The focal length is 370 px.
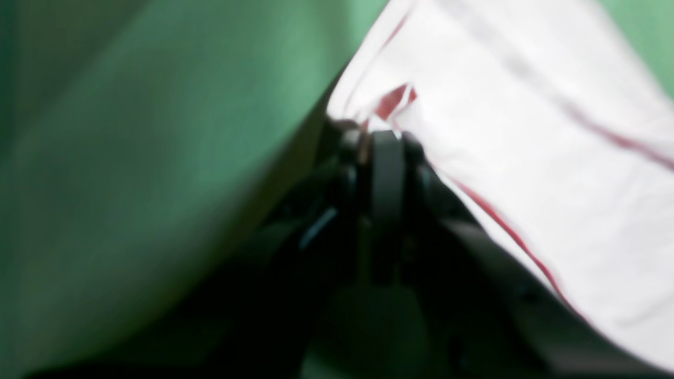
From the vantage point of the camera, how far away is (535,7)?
25.2 cm

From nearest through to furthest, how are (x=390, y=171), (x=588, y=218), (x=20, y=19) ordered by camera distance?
(x=390, y=171)
(x=20, y=19)
(x=588, y=218)

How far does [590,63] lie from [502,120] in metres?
0.103

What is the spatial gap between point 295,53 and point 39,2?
0.110 metres

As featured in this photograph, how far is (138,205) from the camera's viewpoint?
0.179 meters

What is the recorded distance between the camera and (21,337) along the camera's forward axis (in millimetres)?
167

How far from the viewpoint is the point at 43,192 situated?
16.8 cm

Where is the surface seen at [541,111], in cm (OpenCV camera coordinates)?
(14.7, -5.6, 25.1)

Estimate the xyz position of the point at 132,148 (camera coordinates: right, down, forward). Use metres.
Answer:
(-0.092, -0.019, 0.178)

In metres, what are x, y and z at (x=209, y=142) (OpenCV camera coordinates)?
(-0.062, -0.023, 0.187)

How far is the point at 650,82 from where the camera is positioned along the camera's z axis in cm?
29.2

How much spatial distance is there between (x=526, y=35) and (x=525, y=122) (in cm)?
6.3

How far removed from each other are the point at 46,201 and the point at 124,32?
8.1cm

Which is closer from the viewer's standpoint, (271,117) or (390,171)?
(390,171)

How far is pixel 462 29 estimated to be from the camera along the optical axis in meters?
0.231

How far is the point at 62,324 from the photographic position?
0.561 feet

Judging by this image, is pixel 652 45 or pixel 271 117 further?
pixel 652 45

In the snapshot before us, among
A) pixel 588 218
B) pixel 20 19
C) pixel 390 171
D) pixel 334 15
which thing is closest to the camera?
pixel 390 171

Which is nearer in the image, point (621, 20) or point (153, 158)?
point (153, 158)

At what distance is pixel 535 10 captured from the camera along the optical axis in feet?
0.826

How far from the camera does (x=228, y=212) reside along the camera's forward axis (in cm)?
19.0

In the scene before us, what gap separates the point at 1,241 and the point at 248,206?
0.098m

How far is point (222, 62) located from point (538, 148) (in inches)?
8.39
